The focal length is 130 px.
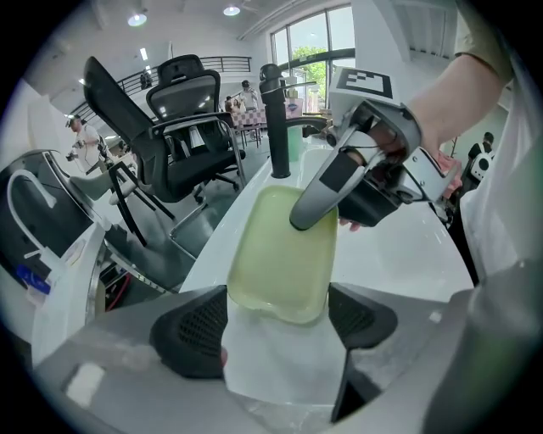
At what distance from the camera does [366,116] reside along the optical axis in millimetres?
72

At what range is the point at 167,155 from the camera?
32.6cm

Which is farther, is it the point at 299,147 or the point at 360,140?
the point at 299,147

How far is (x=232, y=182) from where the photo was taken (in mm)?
1181

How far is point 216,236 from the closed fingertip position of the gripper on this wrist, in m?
0.109

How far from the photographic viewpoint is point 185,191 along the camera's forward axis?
429mm

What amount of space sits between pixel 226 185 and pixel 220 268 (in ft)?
4.403

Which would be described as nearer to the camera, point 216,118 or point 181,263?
point 216,118

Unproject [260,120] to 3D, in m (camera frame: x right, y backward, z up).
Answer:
(-0.259, -1.795, 1.681)

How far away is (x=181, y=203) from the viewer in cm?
111.1

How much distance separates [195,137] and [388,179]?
1.107m

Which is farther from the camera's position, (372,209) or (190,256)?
(190,256)

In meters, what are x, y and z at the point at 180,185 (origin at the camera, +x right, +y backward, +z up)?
(-0.352, -0.399, 0.134)

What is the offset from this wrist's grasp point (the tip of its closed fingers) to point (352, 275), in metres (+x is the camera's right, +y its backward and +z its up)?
(0.121, -0.076, -0.037)

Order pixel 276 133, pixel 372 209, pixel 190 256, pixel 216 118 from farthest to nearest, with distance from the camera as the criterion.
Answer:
pixel 190 256 > pixel 216 118 > pixel 276 133 > pixel 372 209

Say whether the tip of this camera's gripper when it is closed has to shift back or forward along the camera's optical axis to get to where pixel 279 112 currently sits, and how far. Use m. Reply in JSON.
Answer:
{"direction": "forward", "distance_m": 0.081}

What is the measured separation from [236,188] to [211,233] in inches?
22.35

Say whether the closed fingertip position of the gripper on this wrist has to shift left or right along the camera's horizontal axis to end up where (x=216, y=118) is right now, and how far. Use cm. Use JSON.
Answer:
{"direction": "left", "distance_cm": 24.6}

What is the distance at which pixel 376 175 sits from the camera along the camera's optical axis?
0.114 meters

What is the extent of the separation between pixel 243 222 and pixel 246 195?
0.228ft

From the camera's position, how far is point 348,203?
0.128 m

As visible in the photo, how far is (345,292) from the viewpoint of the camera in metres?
0.068

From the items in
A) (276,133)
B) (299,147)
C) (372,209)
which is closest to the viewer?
(372,209)

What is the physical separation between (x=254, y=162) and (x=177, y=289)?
1.797 meters

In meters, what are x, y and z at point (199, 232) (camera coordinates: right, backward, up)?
(-0.531, -0.817, -0.079)

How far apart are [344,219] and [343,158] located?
7.7cm

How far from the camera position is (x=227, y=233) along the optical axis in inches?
6.67
